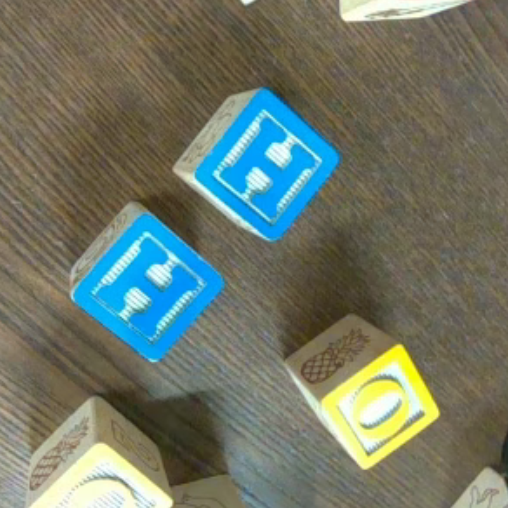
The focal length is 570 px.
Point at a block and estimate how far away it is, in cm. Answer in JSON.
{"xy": [256, 164], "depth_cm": 14.8}
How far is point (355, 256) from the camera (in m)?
0.192
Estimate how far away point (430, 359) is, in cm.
20.6
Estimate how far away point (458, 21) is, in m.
0.184
